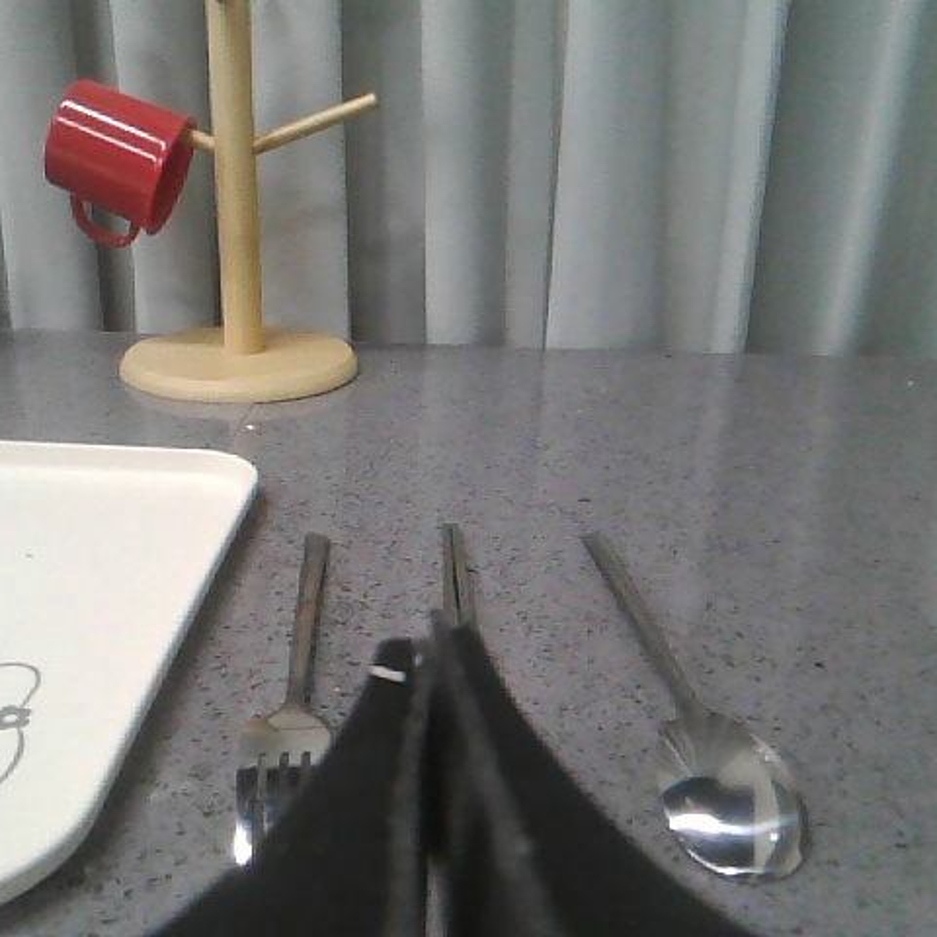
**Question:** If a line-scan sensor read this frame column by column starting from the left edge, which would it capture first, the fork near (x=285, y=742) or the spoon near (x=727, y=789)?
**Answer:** the fork

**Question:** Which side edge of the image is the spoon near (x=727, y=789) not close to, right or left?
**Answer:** left

